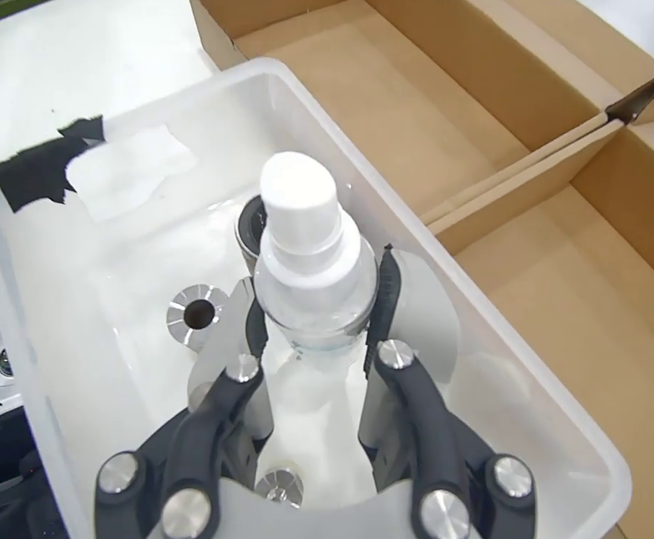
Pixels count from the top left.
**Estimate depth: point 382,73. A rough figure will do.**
36 centimeters

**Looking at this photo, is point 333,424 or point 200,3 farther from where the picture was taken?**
point 200,3

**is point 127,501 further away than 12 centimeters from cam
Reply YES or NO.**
NO

